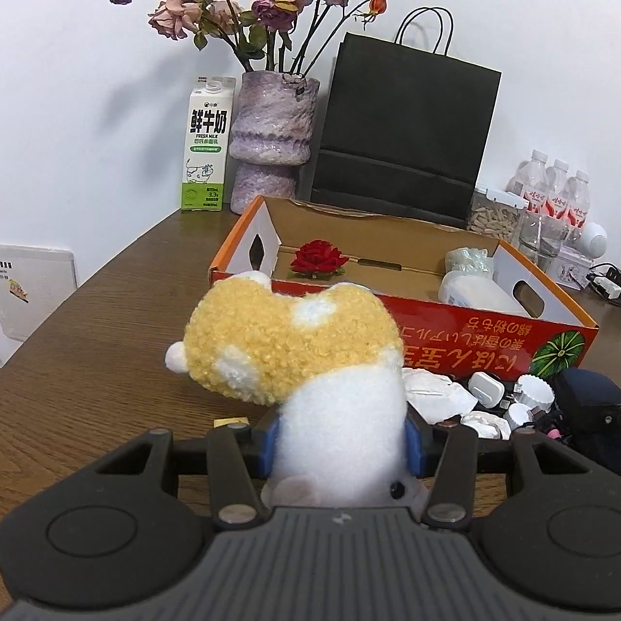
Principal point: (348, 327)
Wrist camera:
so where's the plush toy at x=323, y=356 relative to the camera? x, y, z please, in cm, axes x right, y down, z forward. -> -0.7, 1.3, 13.5
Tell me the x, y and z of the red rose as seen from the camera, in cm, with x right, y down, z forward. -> -2.7, -6.9, 37.9
